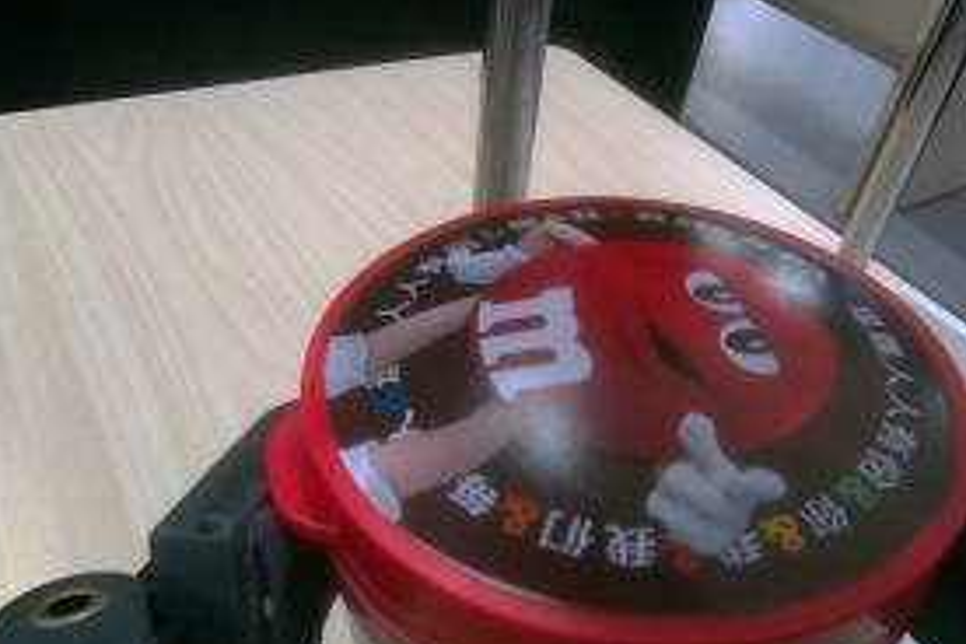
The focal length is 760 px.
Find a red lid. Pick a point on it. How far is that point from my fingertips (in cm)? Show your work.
Where the fingertips would meet: pixel (594, 443), depth ≈ 11.2 cm
Red lid: pixel (624, 446), depth ≈ 6.9 cm
Ahead = object depth − fingertip depth = 6.9 − 11.2 = -4.3 cm
Right of the fingertips ≈ -0.1 cm
Down from the fingertips ≈ -0.3 cm
Straight-line distance = √(ahead² + right² + down²) = √((-4.3)² + (-0.1)² + (-0.3)²) = 4.3 cm
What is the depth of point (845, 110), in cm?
216.1
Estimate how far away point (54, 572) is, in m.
0.254
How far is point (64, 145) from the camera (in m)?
0.437
